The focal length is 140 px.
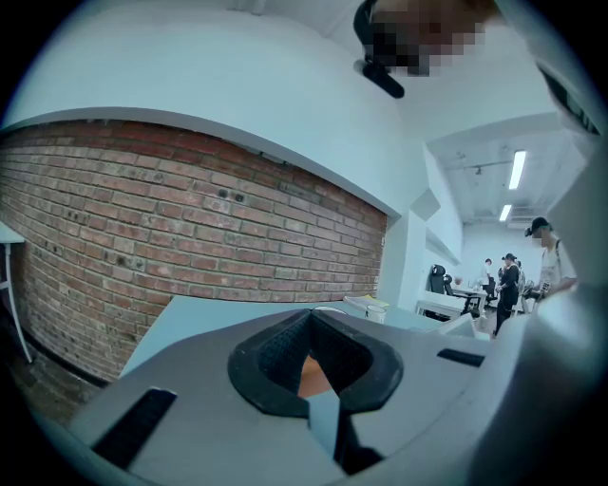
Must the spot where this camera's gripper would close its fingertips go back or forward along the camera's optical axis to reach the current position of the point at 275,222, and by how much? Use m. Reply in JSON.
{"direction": "forward", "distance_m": 0.525}

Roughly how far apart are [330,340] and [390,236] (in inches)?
44.75

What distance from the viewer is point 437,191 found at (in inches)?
35.46

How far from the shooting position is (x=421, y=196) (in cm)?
84.1

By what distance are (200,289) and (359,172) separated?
3.058ft

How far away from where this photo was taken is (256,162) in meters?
0.578

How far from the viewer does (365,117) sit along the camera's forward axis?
74.9cm

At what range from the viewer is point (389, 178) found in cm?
84.9

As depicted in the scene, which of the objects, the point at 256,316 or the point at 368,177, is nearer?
the point at 256,316

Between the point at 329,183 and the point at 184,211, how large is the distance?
710 mm

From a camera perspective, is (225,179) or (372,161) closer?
(225,179)

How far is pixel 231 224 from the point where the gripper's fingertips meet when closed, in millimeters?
546

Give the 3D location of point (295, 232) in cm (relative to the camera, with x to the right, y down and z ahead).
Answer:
(-5.3, -4.8, 68.4)

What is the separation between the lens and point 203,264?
488 millimetres

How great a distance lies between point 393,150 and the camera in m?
0.903

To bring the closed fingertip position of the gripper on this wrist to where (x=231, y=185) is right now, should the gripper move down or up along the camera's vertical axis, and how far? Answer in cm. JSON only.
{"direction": "up", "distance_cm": 28.8}

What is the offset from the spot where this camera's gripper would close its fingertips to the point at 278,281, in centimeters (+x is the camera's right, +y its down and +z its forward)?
(-13.8, 12.9, 53.5)

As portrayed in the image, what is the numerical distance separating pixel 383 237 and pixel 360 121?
0.849m

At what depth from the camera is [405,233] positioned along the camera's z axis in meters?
0.923

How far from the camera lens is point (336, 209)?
2.646ft

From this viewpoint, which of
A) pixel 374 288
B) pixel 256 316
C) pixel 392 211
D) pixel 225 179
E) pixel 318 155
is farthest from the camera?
pixel 374 288

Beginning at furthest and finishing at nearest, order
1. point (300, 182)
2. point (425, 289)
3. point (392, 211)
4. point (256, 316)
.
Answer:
point (425, 289)
point (392, 211)
point (300, 182)
point (256, 316)

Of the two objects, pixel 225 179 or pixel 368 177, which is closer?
pixel 225 179

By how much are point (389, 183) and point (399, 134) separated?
26.04 inches

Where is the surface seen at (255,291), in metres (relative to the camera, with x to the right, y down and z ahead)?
(-0.227, 0.219, 0.591)

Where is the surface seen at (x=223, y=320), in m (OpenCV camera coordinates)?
(-0.267, 0.251, 0.390)

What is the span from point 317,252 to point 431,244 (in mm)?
1992
